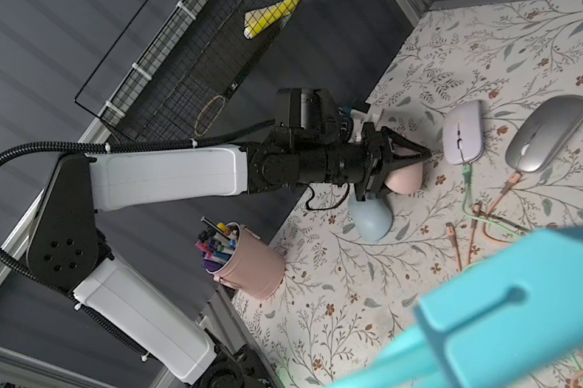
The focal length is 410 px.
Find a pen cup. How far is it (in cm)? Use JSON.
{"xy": [251, 272], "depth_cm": 71.4}
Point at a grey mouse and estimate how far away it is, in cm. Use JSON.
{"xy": [551, 123], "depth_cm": 50.7}
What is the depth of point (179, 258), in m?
0.832
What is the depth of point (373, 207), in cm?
63.3
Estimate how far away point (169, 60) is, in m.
0.712
